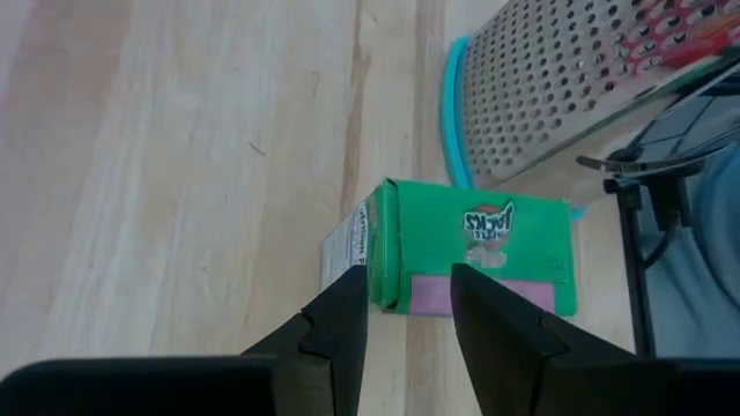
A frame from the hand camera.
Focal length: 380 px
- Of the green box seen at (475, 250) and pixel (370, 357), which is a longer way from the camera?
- Between the green box seen at (475, 250) and pixel (370, 357), the one lying at greater depth is pixel (370, 357).
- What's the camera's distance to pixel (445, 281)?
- The z-distance from the camera to pixel (445, 281) is 4.7 inches.
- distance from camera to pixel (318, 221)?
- Relative to the camera, pixel (318, 221) sits at a depth of 9.2 inches.
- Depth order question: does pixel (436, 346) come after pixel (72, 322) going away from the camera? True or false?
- True
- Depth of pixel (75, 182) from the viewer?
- The camera depth at pixel (75, 182) is 7.9 inches.
